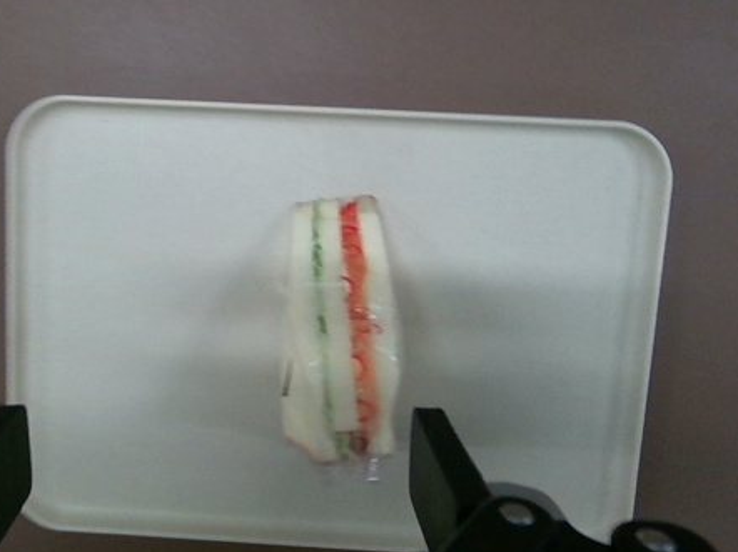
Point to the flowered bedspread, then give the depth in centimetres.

I can't see the flowered bedspread here.

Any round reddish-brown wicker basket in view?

Nope

